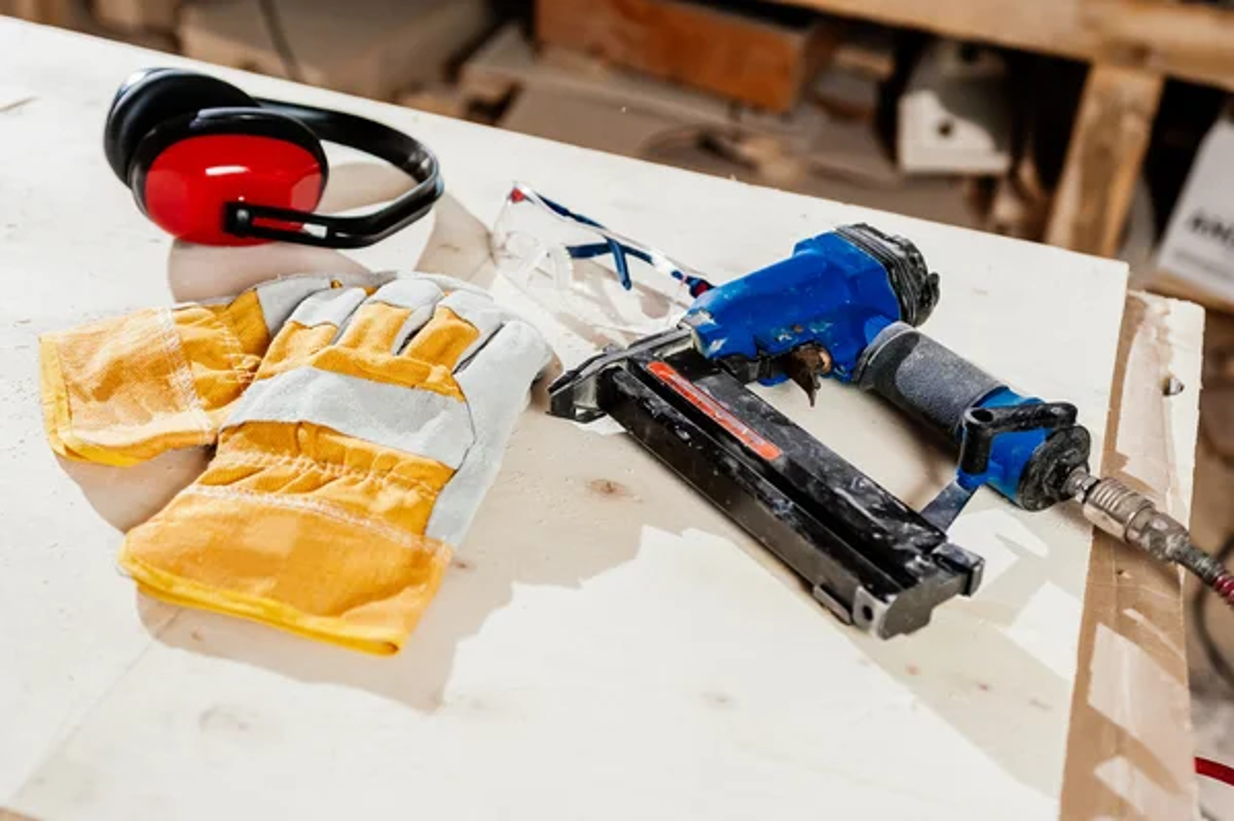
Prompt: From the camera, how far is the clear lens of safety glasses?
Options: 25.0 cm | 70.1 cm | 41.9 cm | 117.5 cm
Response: 117.5 cm

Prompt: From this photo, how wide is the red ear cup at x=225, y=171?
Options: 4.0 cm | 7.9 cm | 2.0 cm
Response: 7.9 cm

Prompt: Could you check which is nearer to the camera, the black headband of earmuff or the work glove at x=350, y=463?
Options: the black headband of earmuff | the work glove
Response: the work glove

